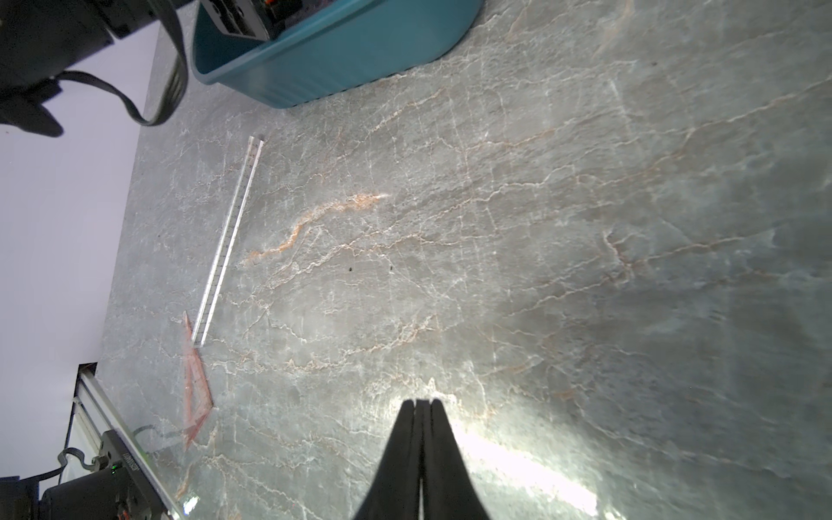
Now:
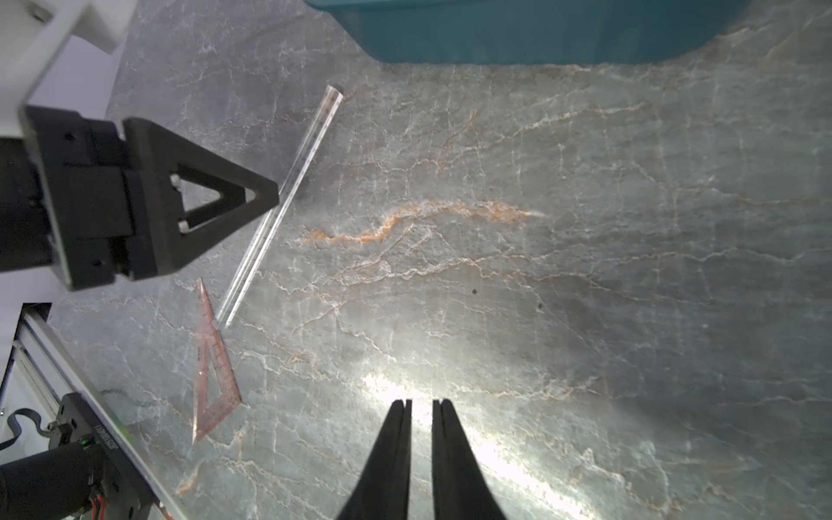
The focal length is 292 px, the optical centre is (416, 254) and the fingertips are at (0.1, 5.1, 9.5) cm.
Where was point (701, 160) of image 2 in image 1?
[479, 122]
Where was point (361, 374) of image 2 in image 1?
[286, 359]
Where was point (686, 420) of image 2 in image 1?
[491, 334]
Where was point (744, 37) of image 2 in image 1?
[495, 21]
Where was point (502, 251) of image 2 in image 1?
[364, 231]
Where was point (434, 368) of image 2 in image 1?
[330, 340]
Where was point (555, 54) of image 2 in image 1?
[380, 69]
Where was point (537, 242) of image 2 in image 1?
[385, 217]
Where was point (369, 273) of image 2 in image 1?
[286, 274]
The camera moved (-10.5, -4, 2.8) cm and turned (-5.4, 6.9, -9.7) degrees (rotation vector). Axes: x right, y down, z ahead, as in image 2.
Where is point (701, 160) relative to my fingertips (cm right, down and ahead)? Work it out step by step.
In image 1: (479, 122)
Lens distortion: small
Without the rotation = (479, 122) rotated by (5.4, -6.9, 9.7) degrees = (469, 101)
Disparity in x = 469 − 701 = -232 px
Pixels from centre = 469 − 416 = 53 px
Depth = (focal length × move right − pixels from centre × move ahead) / disparity = (292 × (-10.5) − 53 × 2.8) / (-232) = (-3066 − 148.4) / (-232) = -3214.4 / (-232) = 13.9 cm
Right of the camera ≈ 13.6 cm
Down from the camera ≈ -4.2 cm
Offset = (right, down, depth) − fingertips = (13.6, -4.2, 13.9) − (0.1, 5.1, 9.5) = (13.5, -9.3, 4.4) cm
Is that point where the fingertips would close? no
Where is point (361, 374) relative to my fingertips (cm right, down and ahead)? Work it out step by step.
In image 1: (286, 359)
Lens distortion: small
Without the rotation = (286, 359) rotated by (5.4, -6.9, 9.7) degrees = (231, 308)
Disparity in x = 231 − 361 = -130 px
Pixels from centre = 231 − 416 = -185 px
Depth = (focal length × move right − pixels from centre × move ahead) / disparity = (292 × (-10.5) − (-185) × 2.8) / (-130) = (-3066 − (-518)) / (-130) = -2548 / (-130) = 19.6 cm
Right of the camera ≈ -3.7 cm
Down from the camera ≈ 7.5 cm
Offset = (right, down, depth) − fingertips = (-3.7, 7.5, 19.6) − (0.1, 5.1, 9.5) = (-3.8, 2.4, 10.1) cm
Is that point where the fingertips would close? no
